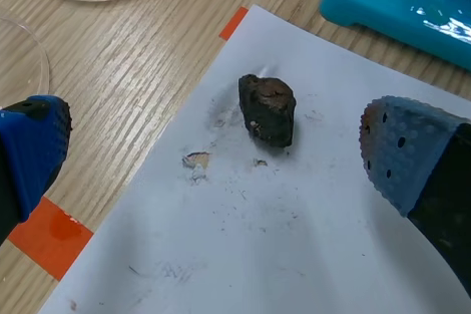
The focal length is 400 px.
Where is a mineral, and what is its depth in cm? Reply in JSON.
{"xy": [268, 108], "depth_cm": 13.3}
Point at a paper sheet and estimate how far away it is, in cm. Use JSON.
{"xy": [288, 267], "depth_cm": 13.0}
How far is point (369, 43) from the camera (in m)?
0.16
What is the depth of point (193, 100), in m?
0.16
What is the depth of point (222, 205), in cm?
14.1
